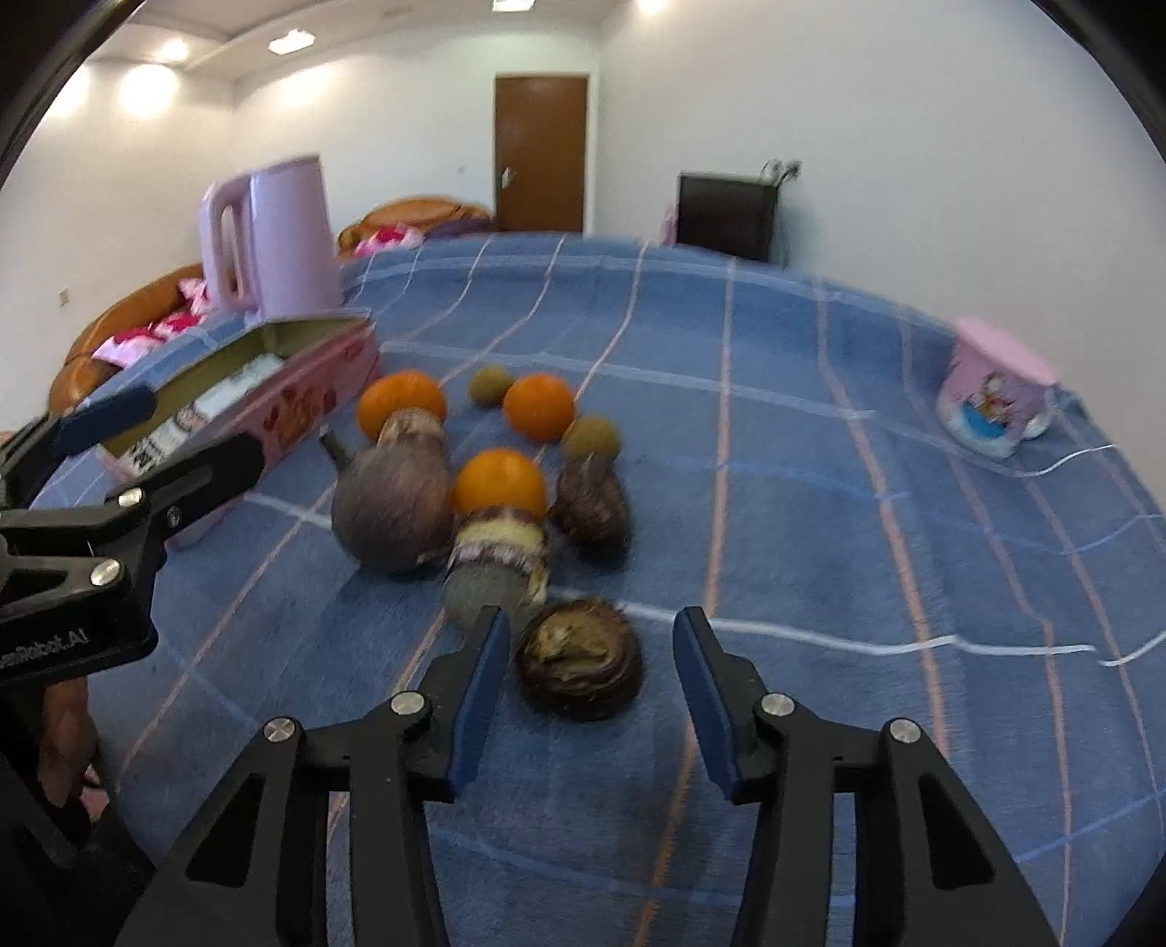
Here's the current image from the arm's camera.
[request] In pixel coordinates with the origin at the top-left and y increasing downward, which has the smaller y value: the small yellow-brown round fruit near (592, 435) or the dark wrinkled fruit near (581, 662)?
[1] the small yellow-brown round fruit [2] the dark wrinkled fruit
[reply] 1
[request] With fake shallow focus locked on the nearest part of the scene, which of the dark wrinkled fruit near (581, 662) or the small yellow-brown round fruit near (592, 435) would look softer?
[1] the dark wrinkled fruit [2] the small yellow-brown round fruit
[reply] 2
